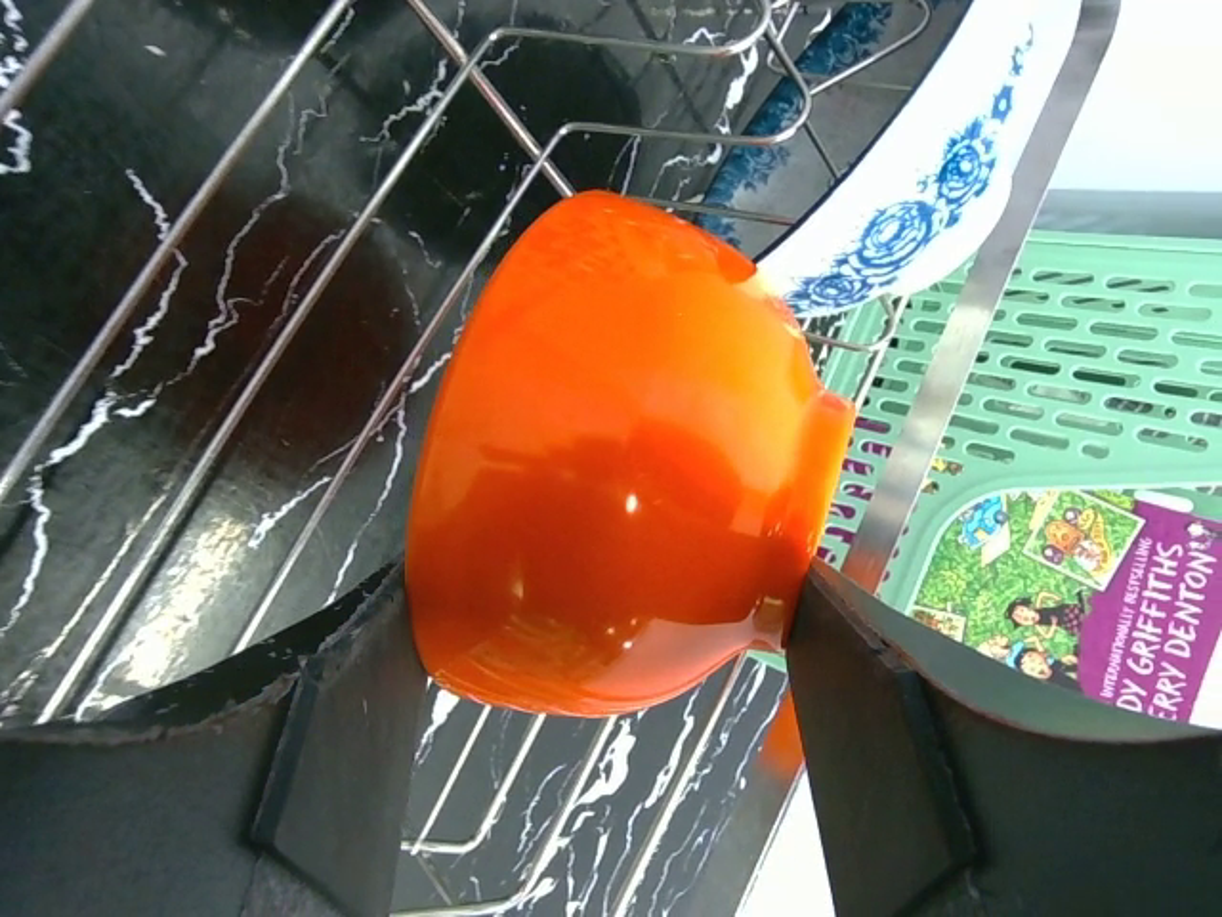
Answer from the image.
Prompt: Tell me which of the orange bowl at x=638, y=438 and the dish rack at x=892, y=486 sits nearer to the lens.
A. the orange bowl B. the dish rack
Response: A

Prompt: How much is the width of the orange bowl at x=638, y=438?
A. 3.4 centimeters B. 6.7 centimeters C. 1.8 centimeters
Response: B

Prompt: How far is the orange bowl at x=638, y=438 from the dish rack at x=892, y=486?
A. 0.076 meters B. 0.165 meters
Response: B

